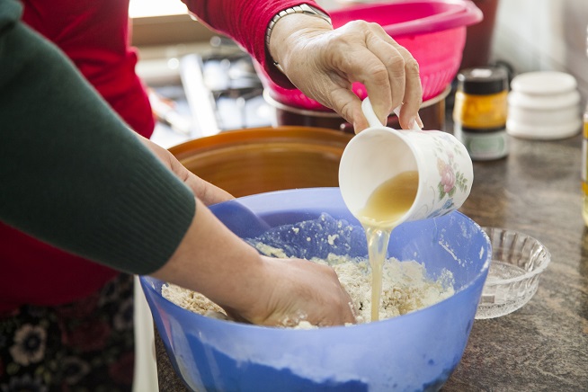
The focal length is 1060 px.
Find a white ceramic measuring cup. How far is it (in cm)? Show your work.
Position in the image: (402, 157)
Endpoints: (341, 157), (472, 179)
Apparent size = sqrt((472 - 341)^2 + (179 - 157)^2) = 133 px
True size ≈ 9.8 cm
Distance from the camera = focal length * true size / apparent size = 1060 * 9.8 / 133 = 78.1 cm
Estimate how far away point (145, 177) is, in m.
0.669
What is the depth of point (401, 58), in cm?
79.5
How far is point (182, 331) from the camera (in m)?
0.730
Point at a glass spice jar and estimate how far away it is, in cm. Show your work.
Position in the image: (482, 111)
Endpoints: (480, 67), (484, 159)
Apparent size = sqrt((484 - 480)^2 + (159 - 67)^2) = 92 px
True size ≈ 9.7 cm
Distance from the camera = focal length * true size / apparent size = 1060 * 9.7 / 92 = 111.8 cm
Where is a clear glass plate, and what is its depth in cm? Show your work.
Position in the image: (512, 271)
Endpoints: (493, 317), (525, 234)
Apparent size = sqrt((525 - 493)^2 + (317 - 234)^2) = 89 px
True size ≈ 7.5 cm
Distance from the camera = focal length * true size / apparent size = 1060 * 7.5 / 89 = 89.3 cm
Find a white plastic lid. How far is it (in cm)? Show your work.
Position in the image: (543, 83)
Endpoints: (511, 83), (576, 83)
Apparent size = 576 - 511 = 65 px
True size ≈ 7.3 cm
Distance from the camera = focal length * true size / apparent size = 1060 * 7.3 / 65 = 119.0 cm
